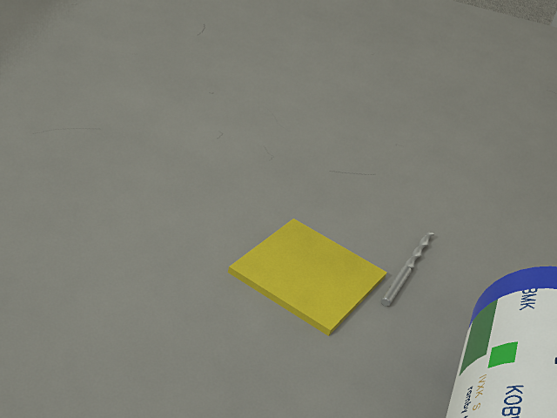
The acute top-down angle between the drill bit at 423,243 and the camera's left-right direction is 62°.
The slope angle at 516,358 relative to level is 40°.
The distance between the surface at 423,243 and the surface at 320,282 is 71 mm.
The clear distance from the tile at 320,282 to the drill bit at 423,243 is 5 mm.
